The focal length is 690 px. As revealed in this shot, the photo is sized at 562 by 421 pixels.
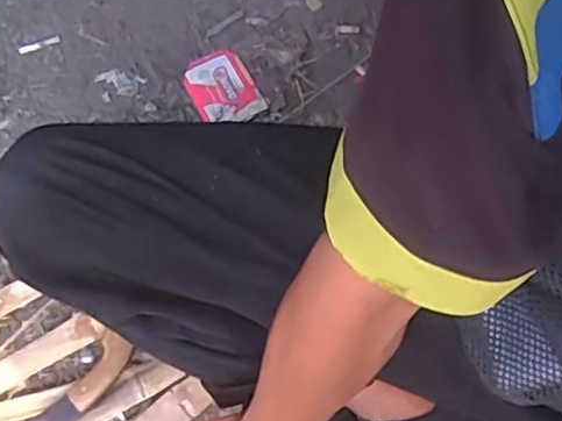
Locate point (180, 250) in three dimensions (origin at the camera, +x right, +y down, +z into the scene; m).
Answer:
(-0.064, 0.026, 0.444)

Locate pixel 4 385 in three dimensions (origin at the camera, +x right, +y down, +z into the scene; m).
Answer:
(-0.300, 0.189, 0.738)

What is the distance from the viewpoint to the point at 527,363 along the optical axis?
36.5 cm

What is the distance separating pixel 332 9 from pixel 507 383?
61.5cm

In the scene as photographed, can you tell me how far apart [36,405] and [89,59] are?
42.5cm

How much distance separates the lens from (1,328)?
0.76 metres

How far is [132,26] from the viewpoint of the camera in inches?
34.87

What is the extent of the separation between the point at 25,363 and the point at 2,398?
4.2 cm

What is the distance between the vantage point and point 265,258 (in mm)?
448

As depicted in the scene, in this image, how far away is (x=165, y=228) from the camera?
44.1 cm

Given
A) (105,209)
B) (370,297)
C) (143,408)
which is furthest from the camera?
(143,408)

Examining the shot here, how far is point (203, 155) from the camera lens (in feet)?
1.48

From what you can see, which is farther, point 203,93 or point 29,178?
point 203,93

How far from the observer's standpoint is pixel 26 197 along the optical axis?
1.423 feet

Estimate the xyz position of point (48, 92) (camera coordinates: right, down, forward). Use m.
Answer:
(-0.291, -0.148, 0.865)

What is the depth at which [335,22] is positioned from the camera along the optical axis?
87.7 centimetres

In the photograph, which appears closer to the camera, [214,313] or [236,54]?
[214,313]

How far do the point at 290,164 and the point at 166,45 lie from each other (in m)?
0.49

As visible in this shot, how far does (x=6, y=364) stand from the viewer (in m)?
0.74

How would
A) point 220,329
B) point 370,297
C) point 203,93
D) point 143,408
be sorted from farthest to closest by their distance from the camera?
1. point 203,93
2. point 143,408
3. point 220,329
4. point 370,297

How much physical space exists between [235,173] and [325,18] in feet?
1.62

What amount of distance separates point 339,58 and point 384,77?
0.59 m

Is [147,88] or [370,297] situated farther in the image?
[147,88]
